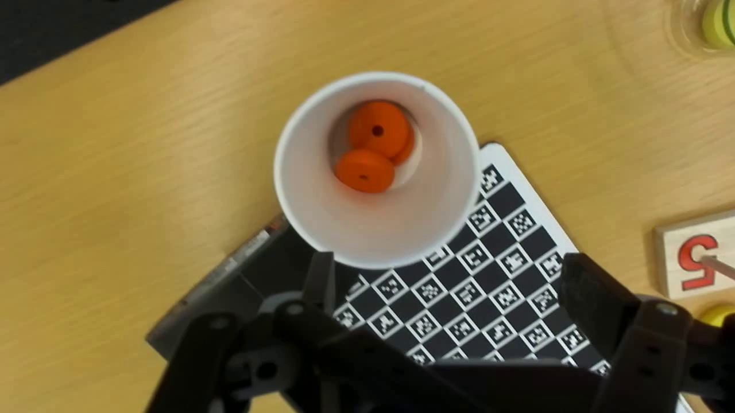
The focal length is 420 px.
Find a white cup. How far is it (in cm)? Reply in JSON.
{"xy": [381, 230], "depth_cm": 22.5}
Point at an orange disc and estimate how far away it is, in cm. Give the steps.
Location: (366, 172)
Opposite edges: (339, 161), (392, 181)
Size in the image = √((392 - 339)² + (181 - 161)²) = 57 px
Actual size ≈ 3.5 cm
Depth = focal length × actual size / size in the image = 420 × 3.5 / 57 = 25.8 cm
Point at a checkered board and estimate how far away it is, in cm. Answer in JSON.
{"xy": [460, 306], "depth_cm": 30.3}
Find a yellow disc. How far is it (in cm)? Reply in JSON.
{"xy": [718, 32], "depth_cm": 24.6}
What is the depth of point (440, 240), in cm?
19.1
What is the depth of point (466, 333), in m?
0.308
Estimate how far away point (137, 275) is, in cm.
31.5
